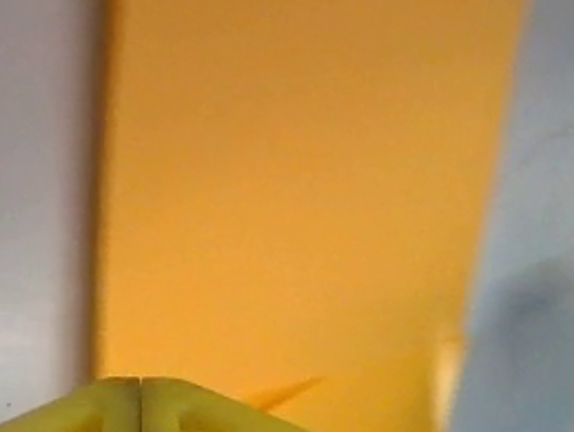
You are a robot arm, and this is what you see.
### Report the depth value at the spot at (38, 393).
12.6 cm

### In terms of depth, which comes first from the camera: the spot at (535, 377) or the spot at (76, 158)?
the spot at (76, 158)

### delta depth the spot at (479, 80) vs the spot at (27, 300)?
6.2 cm

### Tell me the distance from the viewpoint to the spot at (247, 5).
13.2 cm

